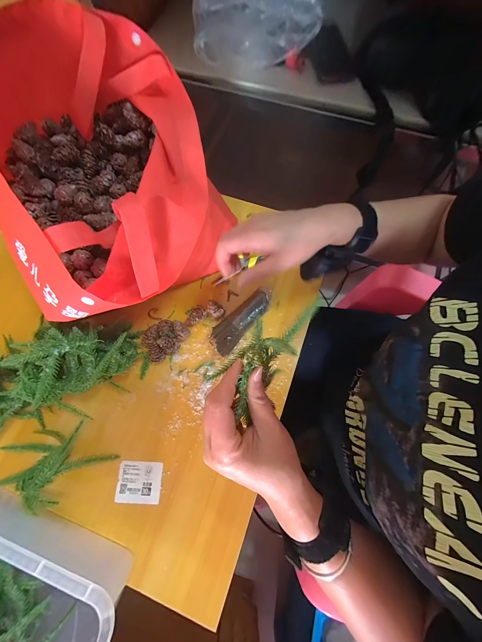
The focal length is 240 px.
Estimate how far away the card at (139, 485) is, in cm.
32.0
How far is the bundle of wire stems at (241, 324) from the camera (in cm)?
37.6
